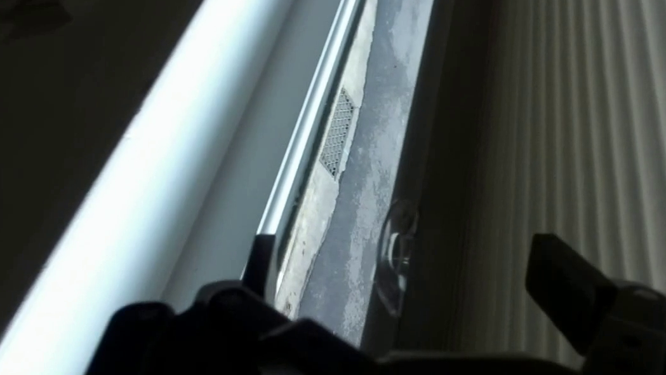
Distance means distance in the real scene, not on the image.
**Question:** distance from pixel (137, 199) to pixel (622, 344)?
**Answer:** 268 mm

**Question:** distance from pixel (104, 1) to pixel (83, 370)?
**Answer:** 641 mm

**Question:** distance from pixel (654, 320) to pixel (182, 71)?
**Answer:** 303 mm

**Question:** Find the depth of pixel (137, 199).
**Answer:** 290 mm

